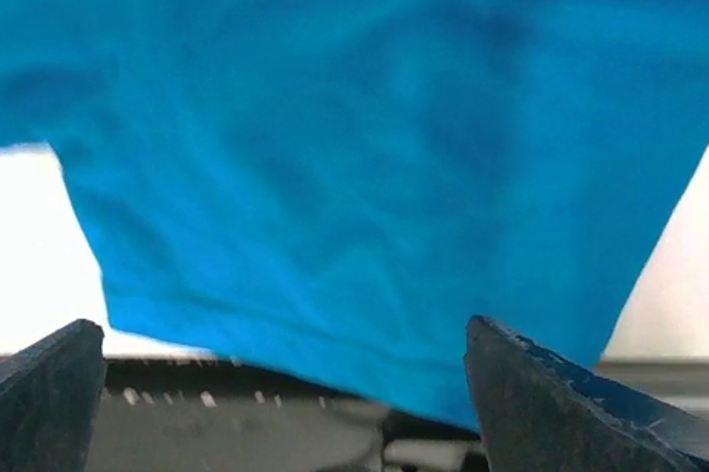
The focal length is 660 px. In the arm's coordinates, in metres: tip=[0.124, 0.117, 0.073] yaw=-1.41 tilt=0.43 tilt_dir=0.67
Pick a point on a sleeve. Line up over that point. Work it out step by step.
Sleeve: at (352, 195)
Going straight down, the gripper lands at: (329, 216)
Offset right in the picture ≈ 0.006 m
Offset up in the picture ≈ 0.007 m
Picture right, in the arm's axes = (cos(yaw), sin(yaw)) = (cos(-1.41), sin(-1.41)) = (0.160, -0.987)
Picture up, in the arm's axes = (-sin(yaw), cos(yaw)) = (0.987, 0.160)
Move = offset right × picture right + offset up × picture up = 0.006 × (0.160, -0.987) + 0.007 × (0.987, 0.160) = (0.008, -0.005) m
Target = tip + move = (0.124, 0.117) + (0.008, -0.005) = (0.132, 0.112) m
Distance to move = √(0.008² + (-0.005)²) = 0.009 m
Already lined up (within 0.02 m)? 0.009 < 0.02, so yes
